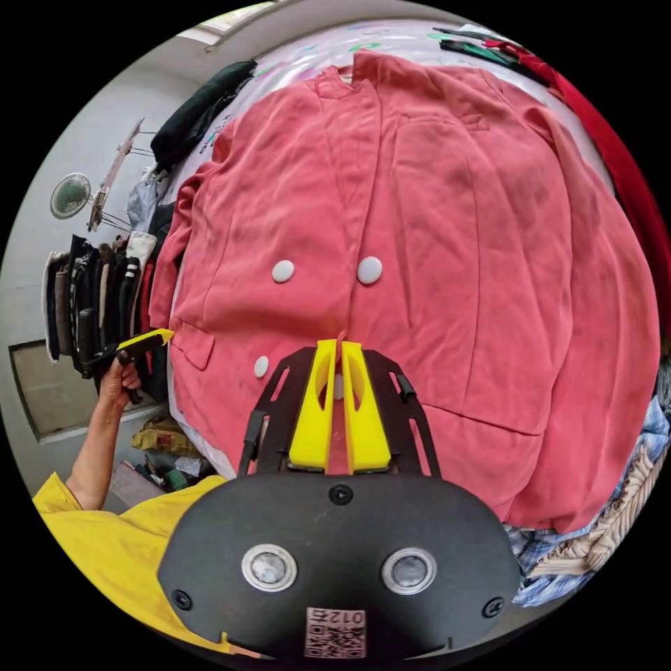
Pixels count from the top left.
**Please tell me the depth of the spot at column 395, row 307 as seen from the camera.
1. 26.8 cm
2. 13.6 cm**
2. 13.6 cm

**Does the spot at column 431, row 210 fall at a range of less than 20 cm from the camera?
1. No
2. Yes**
2. Yes

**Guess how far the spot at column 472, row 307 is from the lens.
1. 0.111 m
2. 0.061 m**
1. 0.111 m

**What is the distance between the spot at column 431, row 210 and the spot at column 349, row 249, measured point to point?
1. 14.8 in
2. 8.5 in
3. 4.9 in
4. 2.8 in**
4. 2.8 in

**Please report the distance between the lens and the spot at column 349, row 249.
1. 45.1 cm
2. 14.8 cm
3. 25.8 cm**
2. 14.8 cm

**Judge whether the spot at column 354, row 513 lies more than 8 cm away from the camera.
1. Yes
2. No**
2. No

